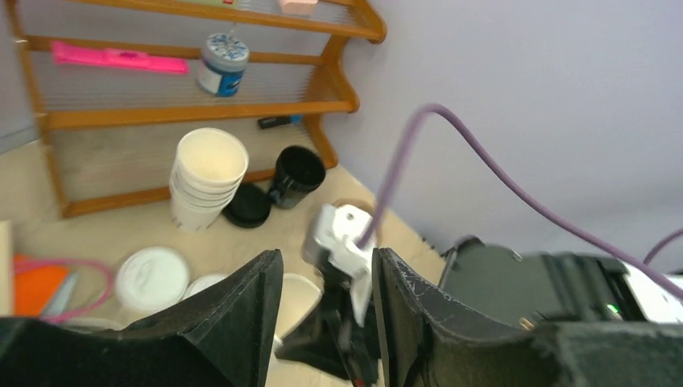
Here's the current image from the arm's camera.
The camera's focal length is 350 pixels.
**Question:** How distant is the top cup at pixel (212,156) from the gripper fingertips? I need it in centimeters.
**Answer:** about 37.1 centimeters

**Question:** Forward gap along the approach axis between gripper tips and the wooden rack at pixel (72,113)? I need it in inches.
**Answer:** about 10.3 inches

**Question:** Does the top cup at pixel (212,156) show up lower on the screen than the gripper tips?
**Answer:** no

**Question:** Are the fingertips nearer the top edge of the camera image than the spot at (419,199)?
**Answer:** no

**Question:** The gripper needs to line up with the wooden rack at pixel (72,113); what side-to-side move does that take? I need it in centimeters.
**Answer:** left by 31.4 centimeters

